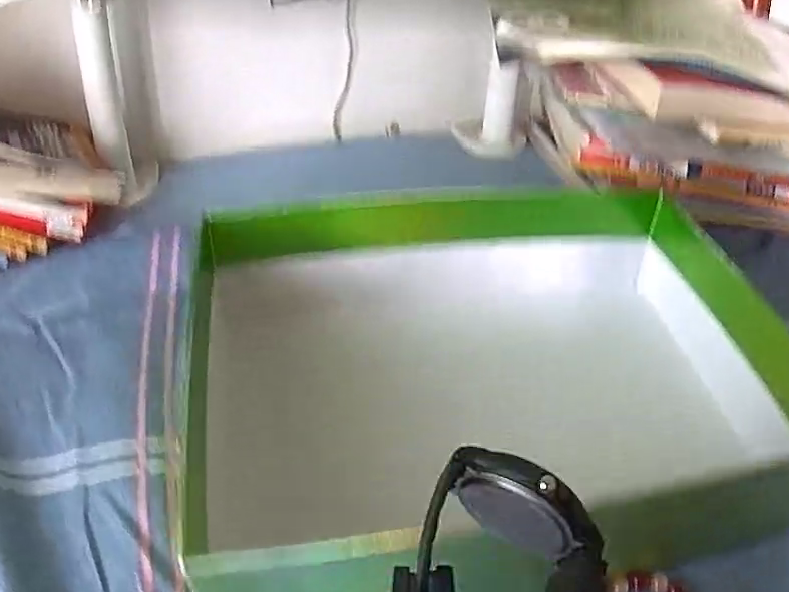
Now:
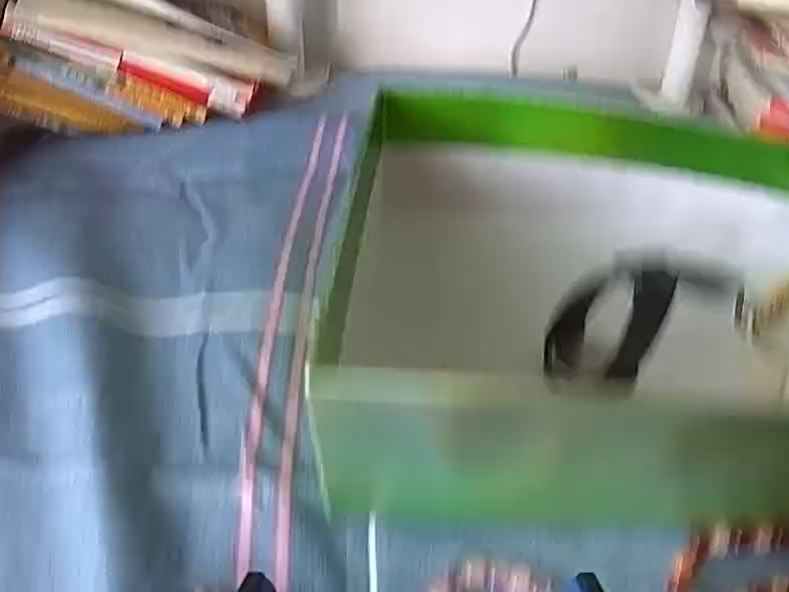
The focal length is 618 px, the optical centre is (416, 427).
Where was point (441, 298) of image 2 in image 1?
[291, 415]
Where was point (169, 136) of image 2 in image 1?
[16, 271]
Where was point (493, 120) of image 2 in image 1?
[316, 228]
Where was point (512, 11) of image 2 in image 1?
[329, 81]
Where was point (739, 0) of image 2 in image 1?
[544, 56]
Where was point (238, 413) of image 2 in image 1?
[131, 564]
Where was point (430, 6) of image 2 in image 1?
[248, 88]
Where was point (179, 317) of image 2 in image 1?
[59, 473]
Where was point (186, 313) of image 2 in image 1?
[64, 468]
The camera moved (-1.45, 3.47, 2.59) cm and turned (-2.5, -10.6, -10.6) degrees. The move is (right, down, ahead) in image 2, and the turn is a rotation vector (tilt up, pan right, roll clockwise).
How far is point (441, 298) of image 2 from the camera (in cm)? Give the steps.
Same point in image 1: (291, 415)
Lens distortion: small
Without the rotation = (291, 415) rotated by (2.5, 10.6, 10.6) degrees = (413, 377)
Shift in y = 377 - 298 = 79 px
Pixels from centre = 377 - 427 = -50 px
Depth = (focal length × move down - pixels from centre × move ahead) / shift = (618 × 3.47 - (-50) × 2.59) / 79 = (2144.46 - (-129.5)) / 79 = 2273.96 / 79 = 28.8 cm
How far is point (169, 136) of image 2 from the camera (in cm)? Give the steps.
Same point in image 1: (16, 271)
Lens distortion: too large to triangulate
Estimated depth ≈ 38.5 cm
